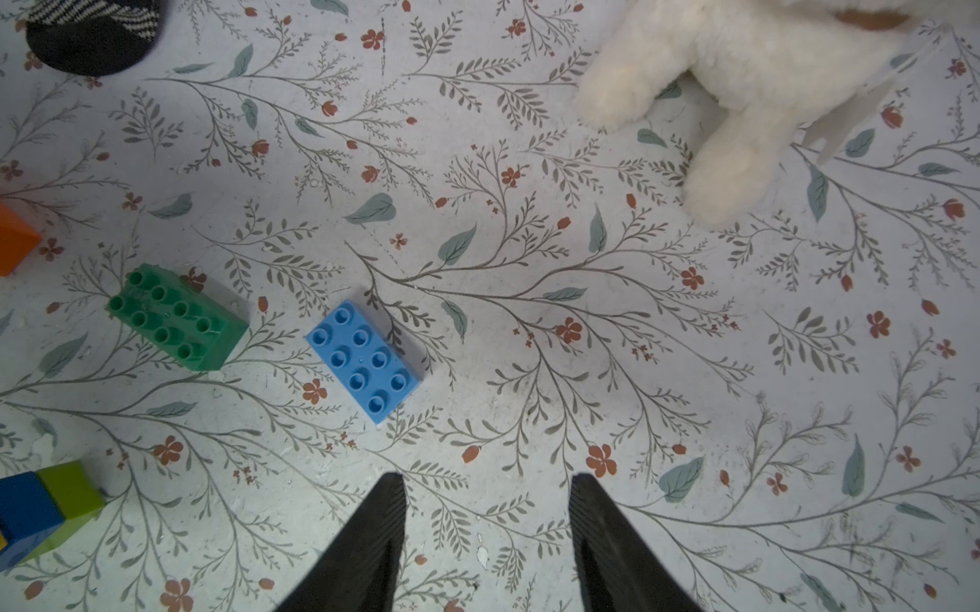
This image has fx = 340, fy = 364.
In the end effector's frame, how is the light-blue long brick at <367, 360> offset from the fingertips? The gripper should go 7.0 cm left, 3.0 cm down and 9.9 cm forward.
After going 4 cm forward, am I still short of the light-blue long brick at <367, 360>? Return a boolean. true
